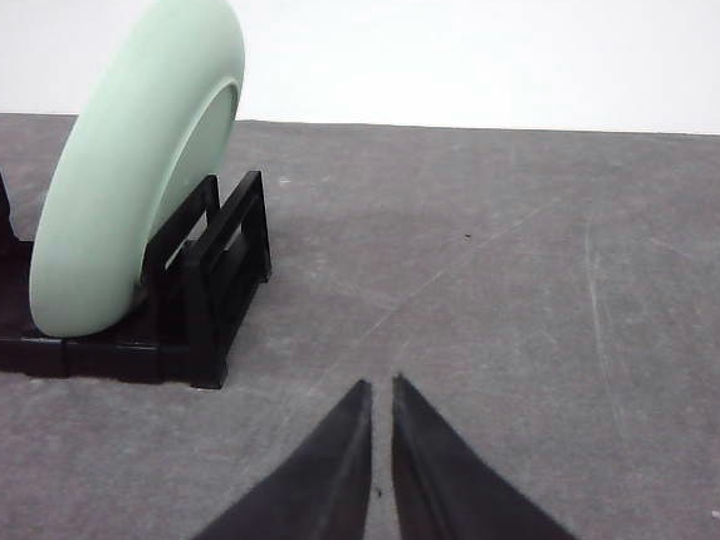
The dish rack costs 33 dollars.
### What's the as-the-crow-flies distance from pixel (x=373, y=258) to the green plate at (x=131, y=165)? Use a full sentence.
The distance from pixel (x=373, y=258) to the green plate at (x=131, y=165) is 222 millimetres.

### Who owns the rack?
Can't tell from the photo

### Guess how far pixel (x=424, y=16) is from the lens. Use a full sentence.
Pixel (x=424, y=16) is at a depth of 639 millimetres.

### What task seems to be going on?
Placing or removing a dish from a rack

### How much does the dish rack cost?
The dish rack costs 33 dollars.

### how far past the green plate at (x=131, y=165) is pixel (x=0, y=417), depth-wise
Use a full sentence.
The additional distance from the camera to pixel (x=0, y=417), beyond the green plate at (x=131, y=165), is 62 millimetres.

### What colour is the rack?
Black

